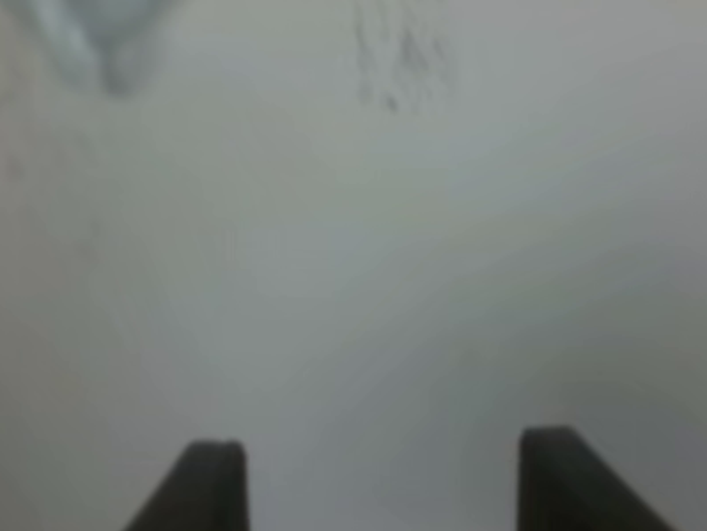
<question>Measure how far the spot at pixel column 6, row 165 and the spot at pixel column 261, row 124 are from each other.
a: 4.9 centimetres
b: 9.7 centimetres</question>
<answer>b</answer>
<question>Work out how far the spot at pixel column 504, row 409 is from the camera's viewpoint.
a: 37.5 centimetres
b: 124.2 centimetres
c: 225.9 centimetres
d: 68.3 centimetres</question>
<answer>a</answer>
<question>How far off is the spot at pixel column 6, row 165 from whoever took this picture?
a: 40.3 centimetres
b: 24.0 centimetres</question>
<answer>a</answer>
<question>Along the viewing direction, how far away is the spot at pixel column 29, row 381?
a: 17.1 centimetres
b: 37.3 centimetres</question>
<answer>b</answer>
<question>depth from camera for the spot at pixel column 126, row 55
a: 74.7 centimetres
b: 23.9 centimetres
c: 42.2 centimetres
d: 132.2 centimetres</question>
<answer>c</answer>
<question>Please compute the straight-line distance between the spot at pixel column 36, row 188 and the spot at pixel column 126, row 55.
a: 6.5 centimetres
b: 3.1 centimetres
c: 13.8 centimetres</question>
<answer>a</answer>
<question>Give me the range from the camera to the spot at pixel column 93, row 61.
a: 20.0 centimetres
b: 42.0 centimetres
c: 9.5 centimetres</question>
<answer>b</answer>
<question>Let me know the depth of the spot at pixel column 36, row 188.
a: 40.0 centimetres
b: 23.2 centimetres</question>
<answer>a</answer>
